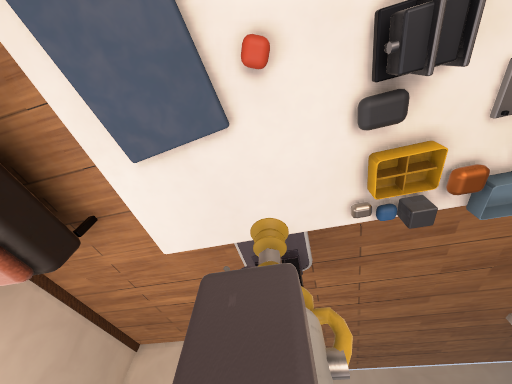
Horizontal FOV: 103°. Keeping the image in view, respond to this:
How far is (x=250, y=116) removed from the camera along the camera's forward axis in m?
0.41

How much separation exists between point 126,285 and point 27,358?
911 mm

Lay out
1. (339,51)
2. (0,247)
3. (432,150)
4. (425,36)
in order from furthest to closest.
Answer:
(0,247) → (432,150) → (339,51) → (425,36)

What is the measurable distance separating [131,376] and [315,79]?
3839mm

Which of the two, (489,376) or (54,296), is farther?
(489,376)

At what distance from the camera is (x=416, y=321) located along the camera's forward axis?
2350 mm

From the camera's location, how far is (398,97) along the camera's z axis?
0.35 metres

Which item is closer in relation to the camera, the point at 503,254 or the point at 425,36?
the point at 425,36

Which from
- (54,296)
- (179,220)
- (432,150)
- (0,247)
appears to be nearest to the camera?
(432,150)

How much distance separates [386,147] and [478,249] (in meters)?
2.04

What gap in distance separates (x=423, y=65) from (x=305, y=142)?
0.21 m

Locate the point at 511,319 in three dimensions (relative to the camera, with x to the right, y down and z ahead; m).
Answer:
(2.728, 1.361, 2.186)

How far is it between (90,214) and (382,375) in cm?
446.9

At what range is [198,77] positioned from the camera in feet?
1.17

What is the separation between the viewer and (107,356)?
8.140 feet

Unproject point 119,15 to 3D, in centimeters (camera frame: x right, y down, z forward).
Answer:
(-20.7, -26.8, 31.1)

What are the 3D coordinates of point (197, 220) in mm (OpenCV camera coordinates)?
(-162, 79, 567)

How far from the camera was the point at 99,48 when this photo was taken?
335 mm

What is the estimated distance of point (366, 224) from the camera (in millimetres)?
1541

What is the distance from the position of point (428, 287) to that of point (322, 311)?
2644 millimetres

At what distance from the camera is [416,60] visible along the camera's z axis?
298 millimetres

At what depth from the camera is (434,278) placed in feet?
6.20

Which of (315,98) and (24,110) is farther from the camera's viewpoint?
(24,110)
